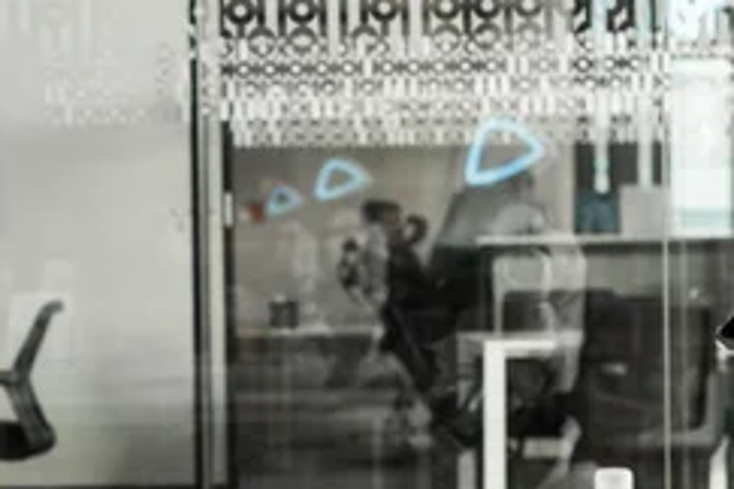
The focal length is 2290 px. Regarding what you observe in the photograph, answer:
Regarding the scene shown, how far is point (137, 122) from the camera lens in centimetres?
559

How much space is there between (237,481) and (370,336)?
49 centimetres

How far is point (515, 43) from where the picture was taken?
573 centimetres

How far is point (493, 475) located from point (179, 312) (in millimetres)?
907

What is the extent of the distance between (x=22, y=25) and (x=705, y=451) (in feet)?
6.72

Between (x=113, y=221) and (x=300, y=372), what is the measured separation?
0.60 meters

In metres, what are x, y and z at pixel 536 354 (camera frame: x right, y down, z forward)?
(0.42, 0.28, 5.83)

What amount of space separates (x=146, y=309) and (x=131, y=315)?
4 centimetres

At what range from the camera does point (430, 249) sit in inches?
226

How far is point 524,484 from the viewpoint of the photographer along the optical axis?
5.85m

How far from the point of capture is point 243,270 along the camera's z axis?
18.5ft

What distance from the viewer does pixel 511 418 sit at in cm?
585

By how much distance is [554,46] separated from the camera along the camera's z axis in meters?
5.74

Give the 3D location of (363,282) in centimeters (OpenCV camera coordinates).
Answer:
(-1, 9, 572)

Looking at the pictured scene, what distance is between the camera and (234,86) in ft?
18.4

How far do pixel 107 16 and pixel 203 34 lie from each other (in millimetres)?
241

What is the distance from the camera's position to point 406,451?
19.1ft

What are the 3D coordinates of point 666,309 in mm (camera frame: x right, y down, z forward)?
(753, 165, 5876)
